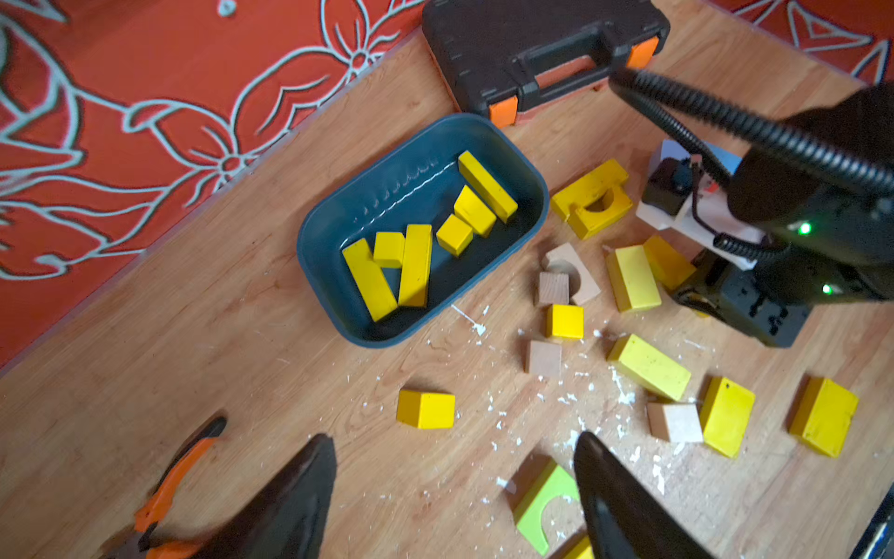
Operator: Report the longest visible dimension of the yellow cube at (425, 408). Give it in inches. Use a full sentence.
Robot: Judging from the image, the yellow cube at (425, 408) is about 2.3in long.
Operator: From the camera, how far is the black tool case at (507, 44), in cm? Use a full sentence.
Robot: The black tool case at (507, 44) lies at roughly 37.7cm from the camera.
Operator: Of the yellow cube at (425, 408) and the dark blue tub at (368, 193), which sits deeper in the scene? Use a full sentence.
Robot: Between the yellow cube at (425, 408) and the dark blue tub at (368, 193), the one lying at greater depth is the dark blue tub.
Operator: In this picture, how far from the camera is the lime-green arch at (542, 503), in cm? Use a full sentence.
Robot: The estimated depth of the lime-green arch at (542, 503) from the camera is 26.5cm.
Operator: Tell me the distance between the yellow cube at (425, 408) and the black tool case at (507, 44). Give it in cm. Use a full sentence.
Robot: The estimated distance from the black tool case at (507, 44) to the yellow cube at (425, 408) is 39.7cm.
